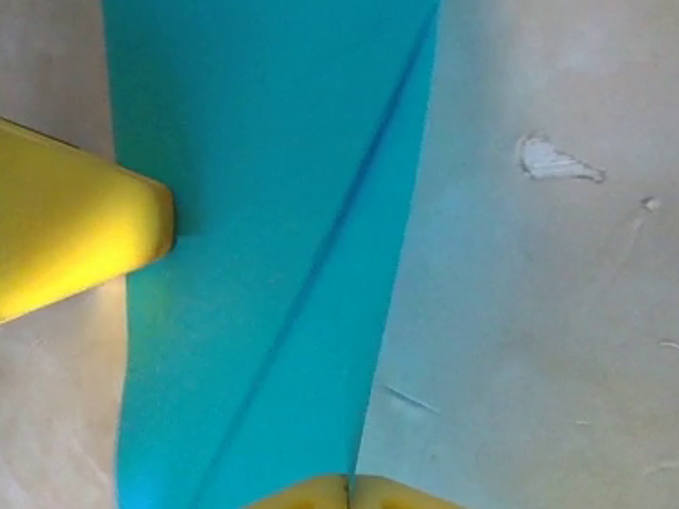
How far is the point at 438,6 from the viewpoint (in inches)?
4.28

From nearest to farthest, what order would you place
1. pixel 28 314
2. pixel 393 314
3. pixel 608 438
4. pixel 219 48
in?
pixel 608 438 → pixel 393 314 → pixel 219 48 → pixel 28 314

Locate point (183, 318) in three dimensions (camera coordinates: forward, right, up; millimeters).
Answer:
(150, -33, -13)

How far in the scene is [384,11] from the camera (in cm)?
11.6

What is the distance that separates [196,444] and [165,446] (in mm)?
11

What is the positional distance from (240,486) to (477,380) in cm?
5.9

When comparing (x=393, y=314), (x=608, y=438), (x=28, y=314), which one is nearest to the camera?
(x=608, y=438)

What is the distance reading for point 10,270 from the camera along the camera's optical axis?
0.383ft

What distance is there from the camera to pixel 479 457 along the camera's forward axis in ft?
0.343

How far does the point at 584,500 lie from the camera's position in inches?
3.71

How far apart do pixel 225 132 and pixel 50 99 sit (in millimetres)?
73

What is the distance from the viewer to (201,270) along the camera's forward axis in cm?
14.7

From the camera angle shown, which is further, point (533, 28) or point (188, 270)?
point (188, 270)

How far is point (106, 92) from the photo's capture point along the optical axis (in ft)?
0.560

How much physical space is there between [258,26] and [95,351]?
0.088 meters

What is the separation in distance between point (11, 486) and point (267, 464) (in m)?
0.109

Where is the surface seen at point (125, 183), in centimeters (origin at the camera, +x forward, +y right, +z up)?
(13.2, -4.0, 1.3)

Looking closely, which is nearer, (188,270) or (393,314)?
(393,314)

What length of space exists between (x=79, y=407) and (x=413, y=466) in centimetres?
10.1

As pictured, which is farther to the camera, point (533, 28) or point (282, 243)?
point (282, 243)

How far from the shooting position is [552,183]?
0.097 m

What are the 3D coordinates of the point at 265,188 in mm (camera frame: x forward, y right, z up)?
(134, -14, 12)

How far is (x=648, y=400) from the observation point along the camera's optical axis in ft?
0.291
